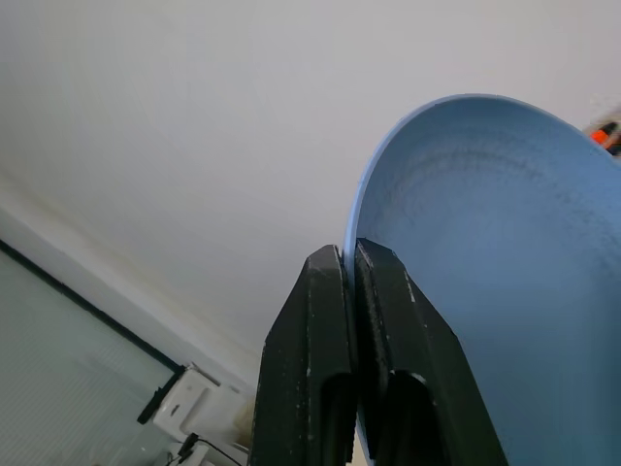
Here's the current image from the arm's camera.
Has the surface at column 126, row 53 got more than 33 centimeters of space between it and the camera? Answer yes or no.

yes

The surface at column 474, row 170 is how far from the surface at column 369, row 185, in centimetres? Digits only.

6.8

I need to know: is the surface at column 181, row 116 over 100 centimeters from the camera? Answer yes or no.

no

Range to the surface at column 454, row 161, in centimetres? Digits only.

15.0

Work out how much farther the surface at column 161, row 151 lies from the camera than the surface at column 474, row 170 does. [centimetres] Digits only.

73.2

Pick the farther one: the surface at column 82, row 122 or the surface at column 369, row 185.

surface at column 82, row 122

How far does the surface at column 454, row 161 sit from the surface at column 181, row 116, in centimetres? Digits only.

78.3

